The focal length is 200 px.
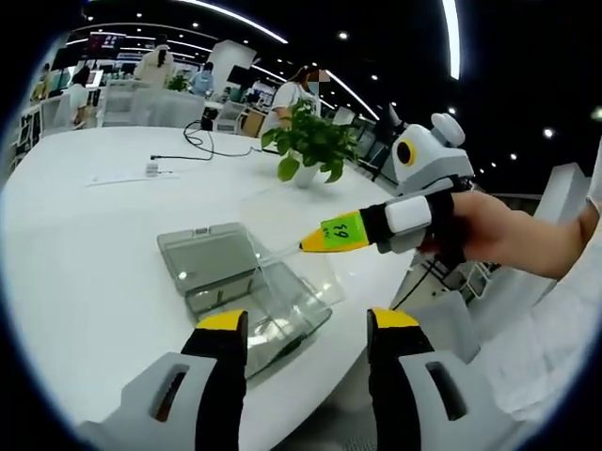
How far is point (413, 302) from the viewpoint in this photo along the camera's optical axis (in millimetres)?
1686

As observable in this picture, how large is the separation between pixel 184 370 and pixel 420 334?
0.100 meters

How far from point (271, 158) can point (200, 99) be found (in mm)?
609

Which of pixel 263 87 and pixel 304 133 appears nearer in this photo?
pixel 304 133

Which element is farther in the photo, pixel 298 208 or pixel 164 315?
pixel 298 208

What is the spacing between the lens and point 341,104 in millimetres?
4864

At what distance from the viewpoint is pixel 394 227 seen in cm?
12.8

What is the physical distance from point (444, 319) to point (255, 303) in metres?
0.292

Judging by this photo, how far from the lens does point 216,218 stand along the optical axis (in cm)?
39.3

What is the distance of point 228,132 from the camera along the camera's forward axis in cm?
264.9

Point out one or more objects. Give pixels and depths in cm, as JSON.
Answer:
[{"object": "open plastic box", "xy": [212, 299], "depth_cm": 22.6}]

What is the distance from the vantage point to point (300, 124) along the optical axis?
65.0 centimetres

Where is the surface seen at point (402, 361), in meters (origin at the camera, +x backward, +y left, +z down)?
(-0.056, -0.037, 0.052)

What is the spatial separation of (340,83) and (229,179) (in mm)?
5457

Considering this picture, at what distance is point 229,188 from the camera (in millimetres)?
520

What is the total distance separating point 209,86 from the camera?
280.1 centimetres

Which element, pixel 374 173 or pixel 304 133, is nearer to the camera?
pixel 304 133

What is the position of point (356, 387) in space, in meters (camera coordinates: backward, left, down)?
(-0.198, -0.071, 0.225)
